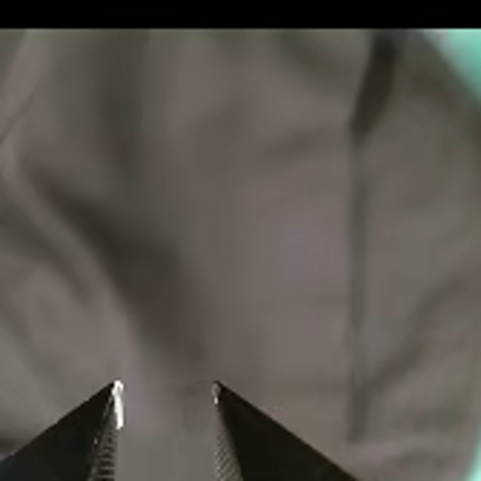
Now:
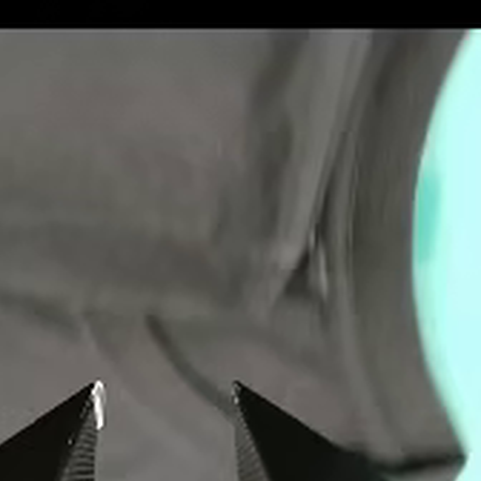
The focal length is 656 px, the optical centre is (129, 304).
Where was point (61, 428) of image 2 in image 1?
on the gripper
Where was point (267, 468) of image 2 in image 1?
on the gripper
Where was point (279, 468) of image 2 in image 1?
on the gripper
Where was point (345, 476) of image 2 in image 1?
on the gripper
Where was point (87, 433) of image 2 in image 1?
on the gripper
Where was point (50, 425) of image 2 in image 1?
on the gripper
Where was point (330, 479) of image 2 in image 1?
on the gripper
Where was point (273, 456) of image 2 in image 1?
on the gripper
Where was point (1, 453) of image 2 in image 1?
on the gripper
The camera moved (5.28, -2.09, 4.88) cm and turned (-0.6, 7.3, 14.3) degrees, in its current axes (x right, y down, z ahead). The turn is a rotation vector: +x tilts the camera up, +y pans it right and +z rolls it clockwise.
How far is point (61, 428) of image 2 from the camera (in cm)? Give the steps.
Same point in image 1: it moves with the camera, so can't triangulate
Estimated depth ≈ 13.7 cm
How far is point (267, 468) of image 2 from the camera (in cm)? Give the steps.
Same point in image 1: it moves with the camera, so can't triangulate
Estimated depth ≈ 12.6 cm
